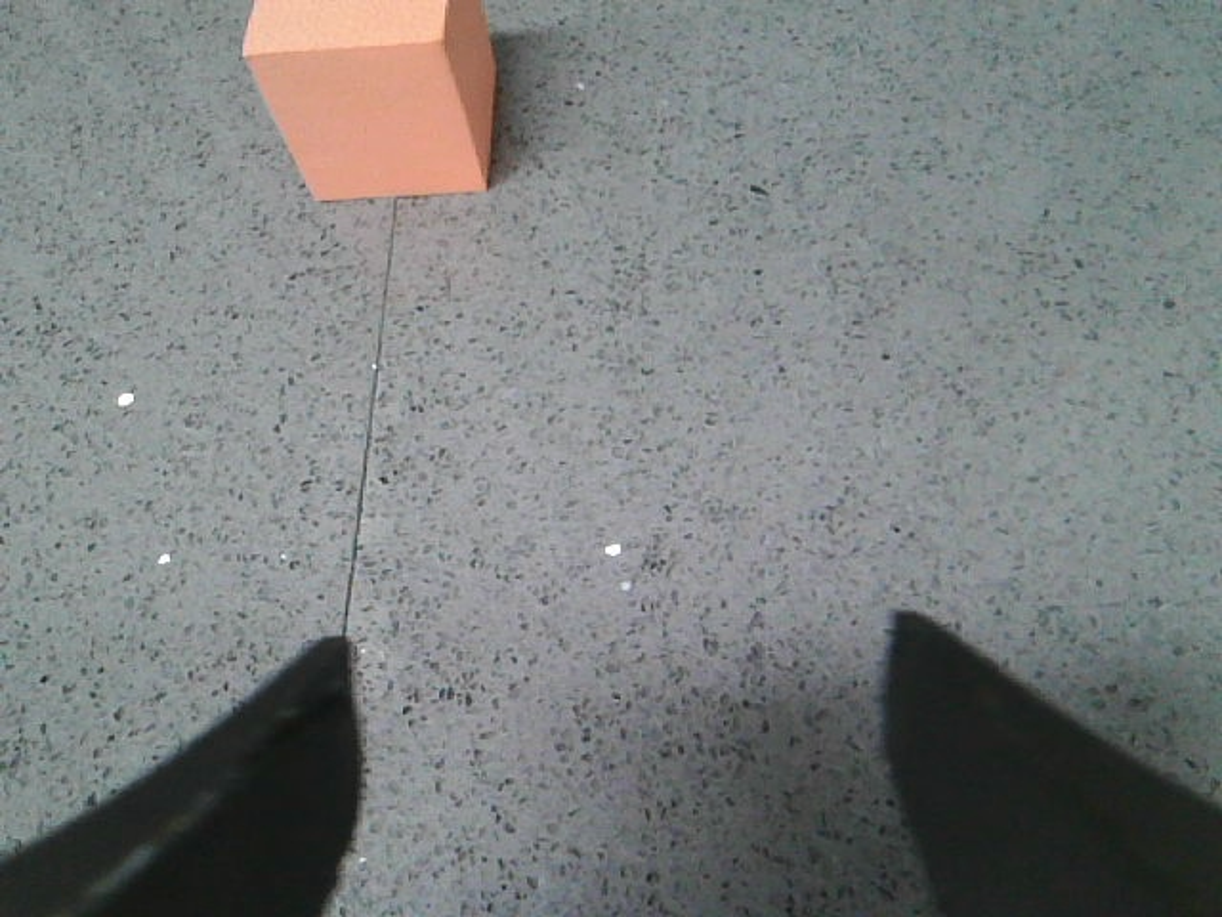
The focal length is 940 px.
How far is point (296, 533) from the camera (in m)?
0.27
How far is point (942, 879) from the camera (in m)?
0.10
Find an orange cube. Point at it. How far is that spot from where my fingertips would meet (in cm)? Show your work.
Where the fingertips would meet: at (629, 694), depth ≈ 11.7 cm
Orange cube: at (375, 86), depth ≈ 28.5 cm
Forward = object depth − fingertip depth = 28.5 − 11.7 = 16.8 cm
Right of the fingertips ≈ -7.2 cm
Down from the fingertips ≈ -13.7 cm
Straight-line distance = √(forward² + right² + down²) = √(16.8² + (-7.2)² + (-13.7)²) = 22.8 cm
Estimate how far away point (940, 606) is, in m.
0.24
